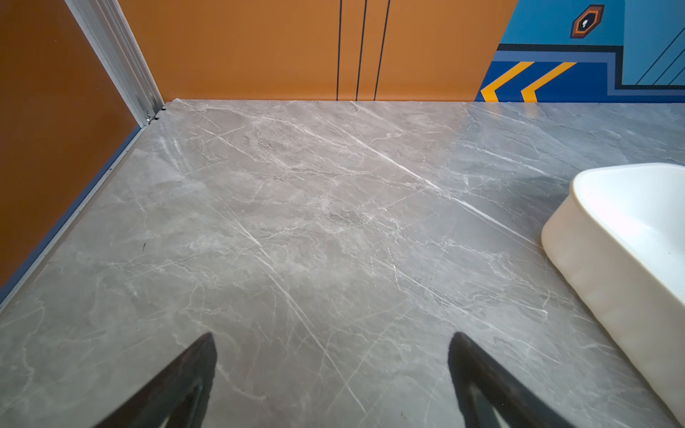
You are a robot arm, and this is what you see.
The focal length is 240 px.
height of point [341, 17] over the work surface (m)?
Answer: ~0.106 m
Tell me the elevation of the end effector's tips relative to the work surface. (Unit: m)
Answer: ~0.093 m
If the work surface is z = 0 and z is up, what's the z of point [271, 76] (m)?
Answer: ~0.024 m
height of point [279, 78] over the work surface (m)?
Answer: ~0.020 m
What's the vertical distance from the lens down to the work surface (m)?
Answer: ~0.197 m
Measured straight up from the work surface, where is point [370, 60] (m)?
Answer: ~0.051 m
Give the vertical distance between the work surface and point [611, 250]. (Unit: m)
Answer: ~0.057 m
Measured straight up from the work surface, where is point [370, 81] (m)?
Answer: ~0.017 m
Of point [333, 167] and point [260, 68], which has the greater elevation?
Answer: point [260, 68]
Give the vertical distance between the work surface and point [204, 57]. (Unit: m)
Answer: ~0.051 m
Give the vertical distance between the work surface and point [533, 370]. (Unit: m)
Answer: ~0.000 m
